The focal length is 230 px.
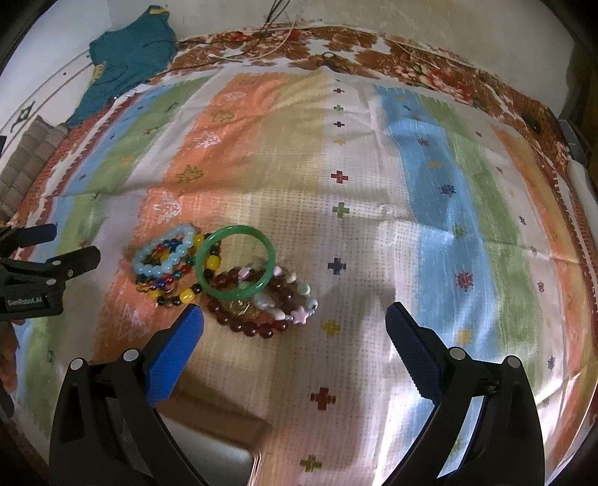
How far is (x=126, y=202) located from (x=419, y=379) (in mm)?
324

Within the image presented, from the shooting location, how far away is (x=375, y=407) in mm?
135

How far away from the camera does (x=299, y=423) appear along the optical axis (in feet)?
0.45

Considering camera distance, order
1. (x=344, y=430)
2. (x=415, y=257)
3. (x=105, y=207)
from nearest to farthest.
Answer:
(x=344, y=430) → (x=415, y=257) → (x=105, y=207)

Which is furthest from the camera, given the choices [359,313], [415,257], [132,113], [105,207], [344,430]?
[132,113]

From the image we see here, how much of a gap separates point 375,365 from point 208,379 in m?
0.14

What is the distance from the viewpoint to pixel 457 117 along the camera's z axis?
0.36m

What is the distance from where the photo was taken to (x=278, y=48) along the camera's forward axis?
0.48m

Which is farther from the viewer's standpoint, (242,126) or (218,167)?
(242,126)

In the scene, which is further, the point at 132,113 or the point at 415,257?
the point at 132,113

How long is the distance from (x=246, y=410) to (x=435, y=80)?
79.7 centimetres

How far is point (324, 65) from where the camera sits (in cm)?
41.6

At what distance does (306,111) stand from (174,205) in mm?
244

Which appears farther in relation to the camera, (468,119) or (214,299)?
(468,119)

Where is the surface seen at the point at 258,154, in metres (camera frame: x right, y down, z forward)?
(-0.051, -0.113, 0.270)

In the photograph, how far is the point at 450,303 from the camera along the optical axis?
182 mm

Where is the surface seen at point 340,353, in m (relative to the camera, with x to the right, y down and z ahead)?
(0.033, 0.085, 0.163)

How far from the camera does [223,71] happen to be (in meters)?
0.42

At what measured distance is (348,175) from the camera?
25.2 centimetres

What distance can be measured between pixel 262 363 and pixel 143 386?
0.406 ft

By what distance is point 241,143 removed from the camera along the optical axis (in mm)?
282

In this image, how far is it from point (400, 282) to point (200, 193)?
0.22 metres

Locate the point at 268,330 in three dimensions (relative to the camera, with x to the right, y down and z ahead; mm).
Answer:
(-24, 68, 174)
